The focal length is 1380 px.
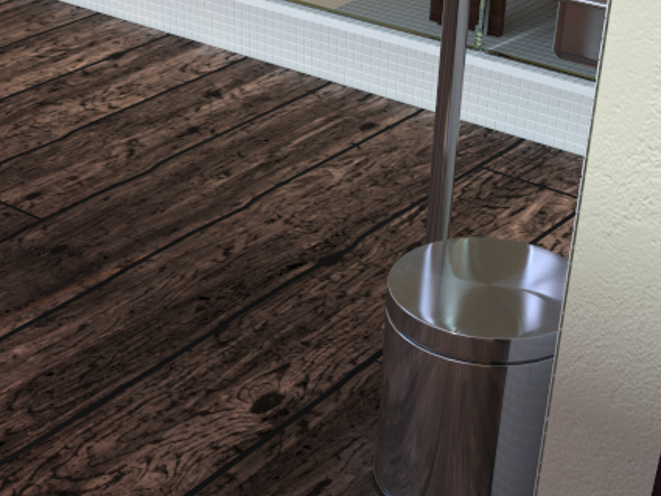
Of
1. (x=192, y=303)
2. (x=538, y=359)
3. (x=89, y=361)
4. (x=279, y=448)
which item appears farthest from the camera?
(x=192, y=303)

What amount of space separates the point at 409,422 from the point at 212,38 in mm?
1514

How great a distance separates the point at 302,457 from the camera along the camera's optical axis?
166cm

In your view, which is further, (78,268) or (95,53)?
(95,53)

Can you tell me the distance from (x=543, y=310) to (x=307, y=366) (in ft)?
1.59

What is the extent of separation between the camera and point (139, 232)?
2131 millimetres

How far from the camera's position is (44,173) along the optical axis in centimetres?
231

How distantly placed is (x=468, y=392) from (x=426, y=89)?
1.21 m

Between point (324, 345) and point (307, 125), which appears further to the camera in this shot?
point (307, 125)

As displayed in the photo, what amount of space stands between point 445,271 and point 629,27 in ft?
1.49

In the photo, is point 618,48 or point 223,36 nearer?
point 618,48

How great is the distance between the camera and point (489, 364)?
140 centimetres

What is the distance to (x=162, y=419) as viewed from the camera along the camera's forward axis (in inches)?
67.6

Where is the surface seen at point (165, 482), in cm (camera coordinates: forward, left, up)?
(161, 19, -28)

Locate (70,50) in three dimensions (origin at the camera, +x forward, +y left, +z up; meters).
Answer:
(2.80, 0.53, 0.41)

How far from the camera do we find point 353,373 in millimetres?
1812

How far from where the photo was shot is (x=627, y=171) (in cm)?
115

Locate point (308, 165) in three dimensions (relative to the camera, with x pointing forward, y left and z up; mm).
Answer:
(2351, 38, 140)

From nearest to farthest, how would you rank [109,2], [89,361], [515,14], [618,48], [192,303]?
1. [618,48]
2. [89,361]
3. [192,303]
4. [515,14]
5. [109,2]

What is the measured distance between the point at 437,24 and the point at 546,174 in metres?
0.37

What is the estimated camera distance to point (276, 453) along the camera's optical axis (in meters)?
1.66

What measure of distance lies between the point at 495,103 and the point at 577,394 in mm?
1236

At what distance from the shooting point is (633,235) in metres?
1.17
